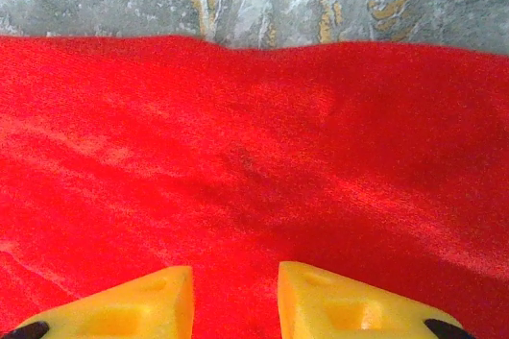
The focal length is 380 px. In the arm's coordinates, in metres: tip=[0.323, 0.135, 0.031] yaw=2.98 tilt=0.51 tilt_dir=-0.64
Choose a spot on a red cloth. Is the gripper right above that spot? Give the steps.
Red cloth: pixel (92, 163)
Where the gripper would land: (250, 263)
Offset right in the picture ≈ -0.051 m
Offset up in the picture ≈ 0.024 m
Picture right, in the arm's axes = (cos(yaw), sin(yaw)) = (cos(2.98), sin(2.98)) = (-0.987, 0.161)
Picture up, in the arm's axes = (-sin(yaw), cos(yaw)) = (-0.161, -0.987)
Move = offset right * picture right + offset up * picture up = -0.051 * (-0.987, 0.161) + 0.024 * (-0.161, -0.987) = (0.046, -0.032) m
Goal = tip + move = (0.323, 0.135) + (0.046, -0.032) = (0.369, 0.103) m
Length of the move = sqrt(0.046^2 + (-0.032)^2) = 0.056 m
Lined up (within 0.02 m)? 0.056 >= 0.02, so no
